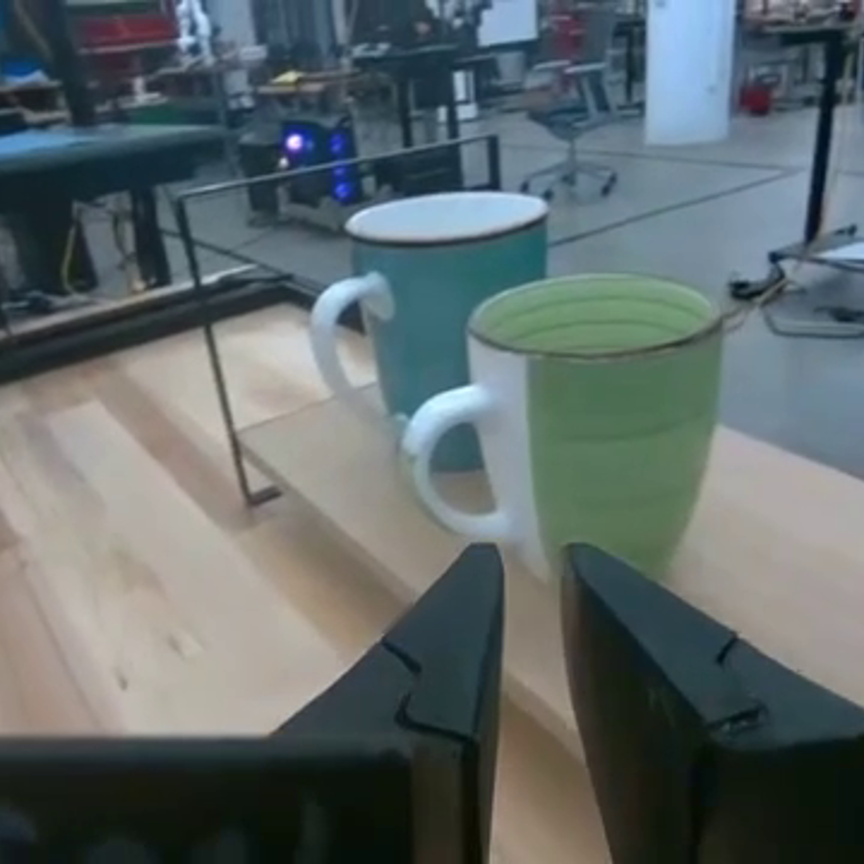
If the photo were mistakenly rotated 180 degrees and then flipped top-to-bottom, which side of centre would the light green mug at [586, 404] be on, left or right?
Answer: left
Suppose someone mistakenly exchanged the positions of the teal mug at [447, 248] and the light green mug at [586, 404]. Would the light green mug at [586, 404] end up on the right or left of the teal mug at [447, 248] from this camera's view?
Answer: left
Which is nearer to bumping into the bottom border of the picture: the light green mug at [586, 404] or the teal mug at [447, 248]?
Answer: the light green mug
